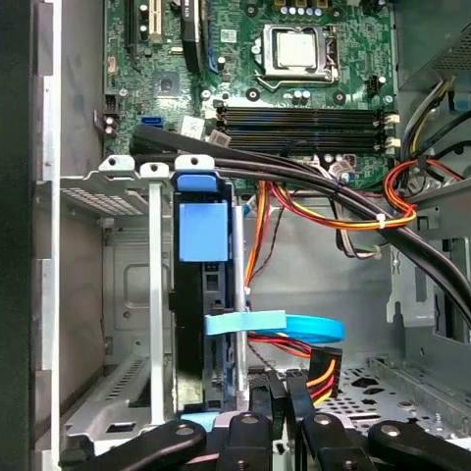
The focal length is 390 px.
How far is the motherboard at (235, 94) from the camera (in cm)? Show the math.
Real size ≈ 24.6 cm
Endpoints: (105, 94), (394, 94)
Size in pixels = 394 - 105 = 289 px
Depth = focal length · real size / size in pixels = 390 · 24.6 / 289 = 33.2 cm
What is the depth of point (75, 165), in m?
0.252
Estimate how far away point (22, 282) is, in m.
0.150
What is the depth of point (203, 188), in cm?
17.3
